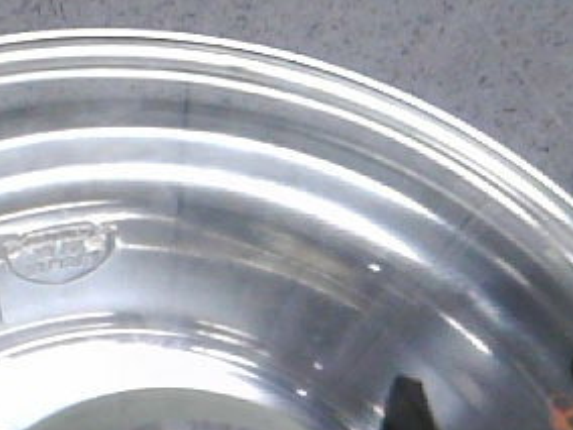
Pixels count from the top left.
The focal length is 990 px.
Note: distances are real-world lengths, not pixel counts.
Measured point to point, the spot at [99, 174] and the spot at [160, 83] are 2.3cm apart.
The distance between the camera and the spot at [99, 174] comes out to 19.3cm.
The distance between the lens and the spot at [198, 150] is 19.4cm.
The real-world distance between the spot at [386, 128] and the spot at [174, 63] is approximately 4.2cm.
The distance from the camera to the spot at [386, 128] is 19.0cm.
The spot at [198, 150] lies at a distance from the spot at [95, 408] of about 6.3cm.
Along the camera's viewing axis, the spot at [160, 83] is 18.5cm out.
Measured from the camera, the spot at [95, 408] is 21.2cm away.
